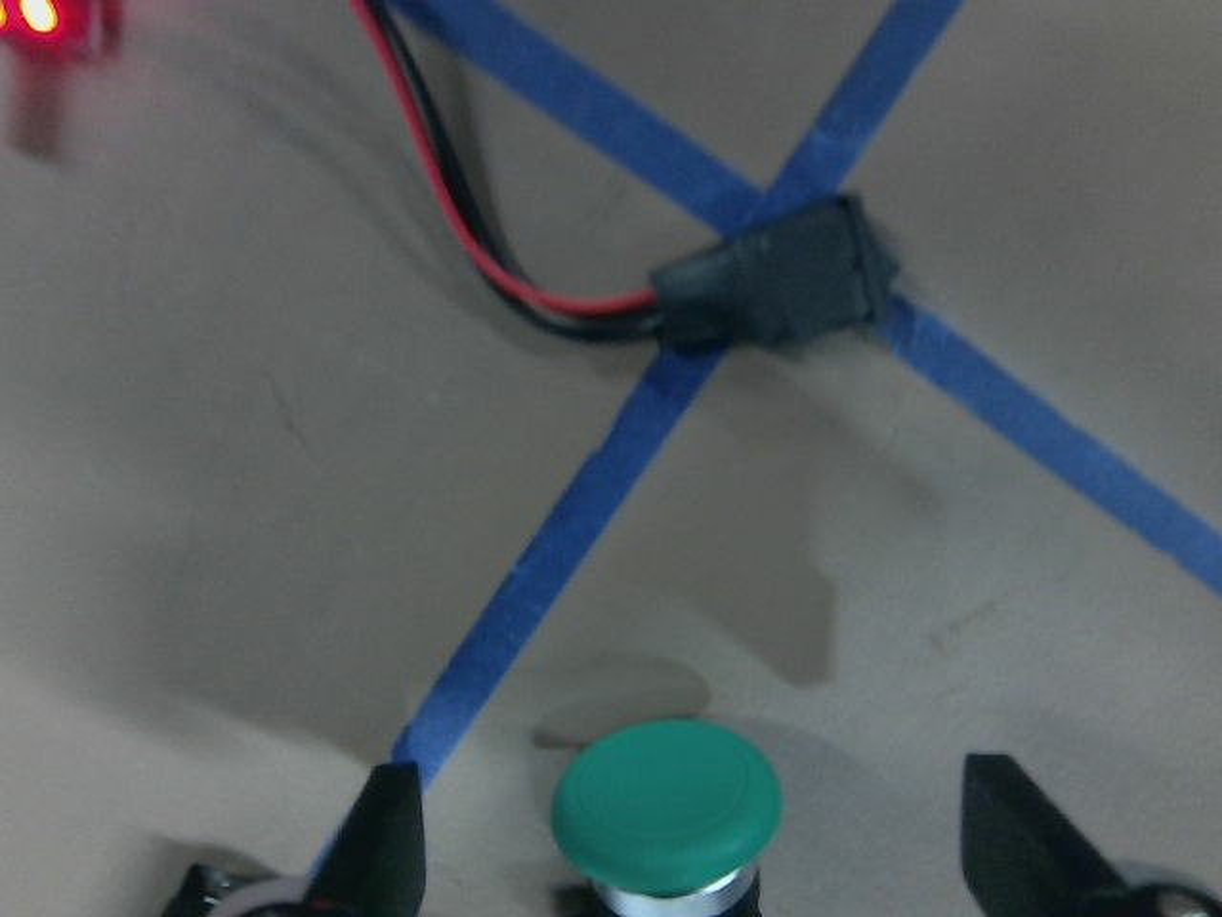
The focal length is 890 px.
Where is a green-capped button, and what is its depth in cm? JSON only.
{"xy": [669, 803], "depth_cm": 14.7}
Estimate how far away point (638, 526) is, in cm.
16.0
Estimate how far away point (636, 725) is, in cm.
16.3
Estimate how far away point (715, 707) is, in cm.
17.0
